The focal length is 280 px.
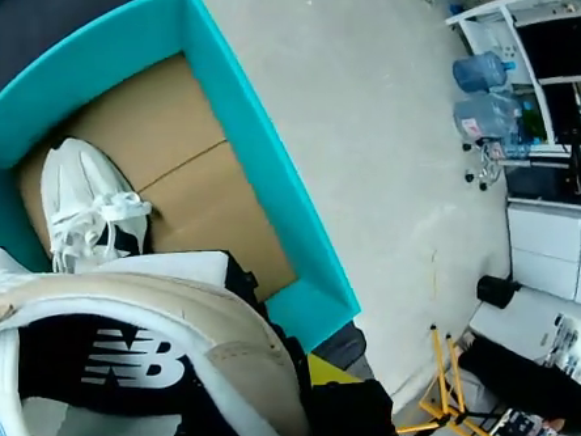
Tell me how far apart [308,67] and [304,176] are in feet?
1.77

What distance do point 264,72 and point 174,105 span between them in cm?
95.1

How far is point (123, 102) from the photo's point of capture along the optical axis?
0.910 feet

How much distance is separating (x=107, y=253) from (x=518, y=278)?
10.070 ft

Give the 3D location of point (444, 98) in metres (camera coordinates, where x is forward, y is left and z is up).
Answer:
(1.531, -1.024, 0.839)

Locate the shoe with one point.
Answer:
[114, 326]

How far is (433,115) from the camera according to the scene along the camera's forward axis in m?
1.49

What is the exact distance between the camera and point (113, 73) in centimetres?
24.2

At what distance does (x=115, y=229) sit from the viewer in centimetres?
22.2

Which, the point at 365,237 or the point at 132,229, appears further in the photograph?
the point at 365,237

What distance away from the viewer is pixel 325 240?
0.24 metres

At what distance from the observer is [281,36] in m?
1.12

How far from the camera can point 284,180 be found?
23.5 cm

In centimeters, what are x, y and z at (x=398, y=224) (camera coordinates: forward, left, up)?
(142.2, -58.7, -2.4)

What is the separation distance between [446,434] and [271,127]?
281.4cm

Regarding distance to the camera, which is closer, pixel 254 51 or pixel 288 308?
pixel 288 308

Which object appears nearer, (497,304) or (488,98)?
(488,98)

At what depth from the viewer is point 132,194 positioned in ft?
0.83
